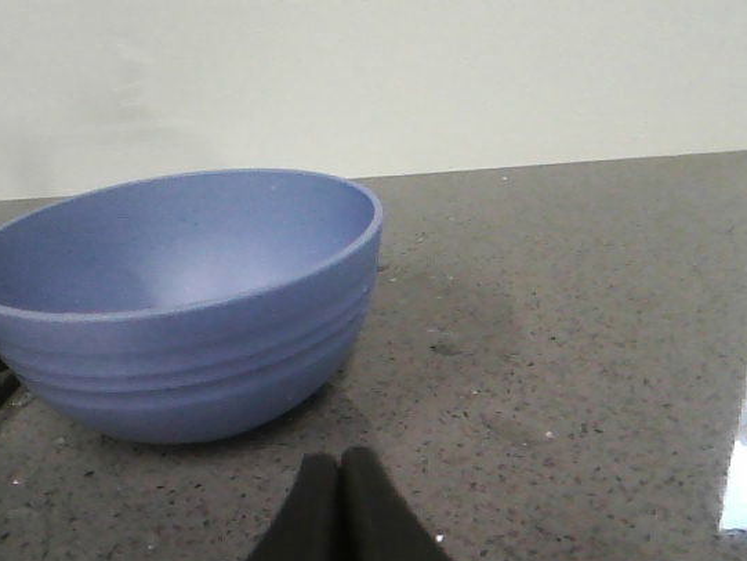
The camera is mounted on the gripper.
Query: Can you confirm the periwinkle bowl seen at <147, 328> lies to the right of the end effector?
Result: nope
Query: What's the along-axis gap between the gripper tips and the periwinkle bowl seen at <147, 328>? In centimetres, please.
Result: 7.3 centimetres
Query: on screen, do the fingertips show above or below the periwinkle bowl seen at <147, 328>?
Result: below
